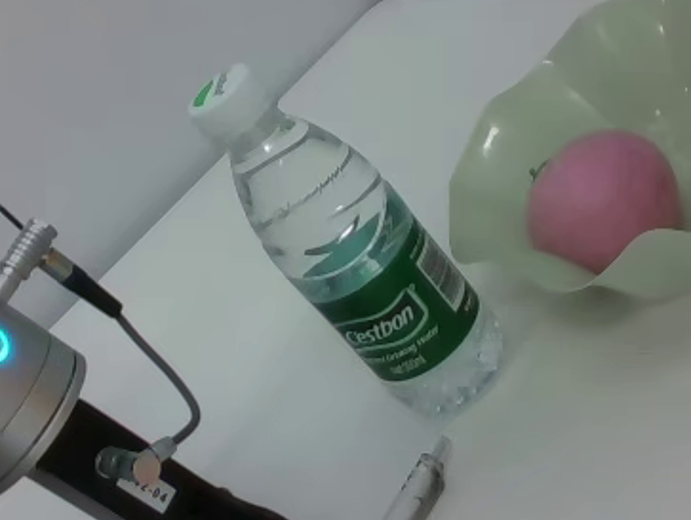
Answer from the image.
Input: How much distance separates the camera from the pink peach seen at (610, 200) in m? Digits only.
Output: 0.47
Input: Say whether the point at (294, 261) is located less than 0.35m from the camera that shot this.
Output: no
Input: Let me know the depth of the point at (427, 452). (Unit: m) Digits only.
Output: 0.50
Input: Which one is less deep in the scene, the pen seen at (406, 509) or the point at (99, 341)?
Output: pen seen at (406, 509)
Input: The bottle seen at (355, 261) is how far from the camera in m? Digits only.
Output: 0.47
